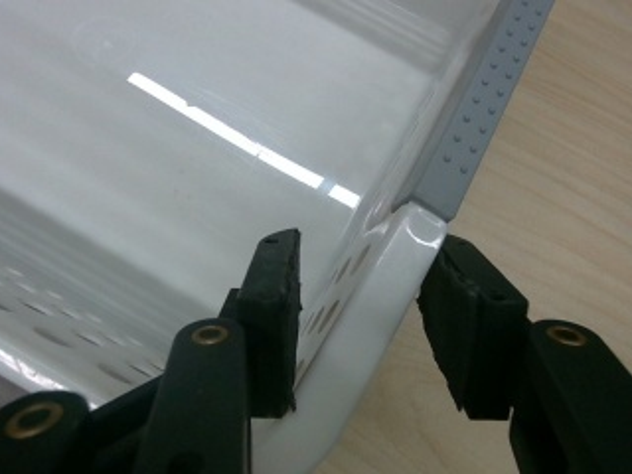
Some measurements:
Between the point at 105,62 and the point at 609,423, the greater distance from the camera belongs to the point at 105,62.
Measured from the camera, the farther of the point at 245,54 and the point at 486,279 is the point at 245,54.
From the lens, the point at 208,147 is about 17.8 cm away.
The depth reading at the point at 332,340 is 8.1 cm.
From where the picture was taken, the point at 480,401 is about 7.6 cm away.
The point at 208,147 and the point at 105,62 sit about 6.0 cm from each other.
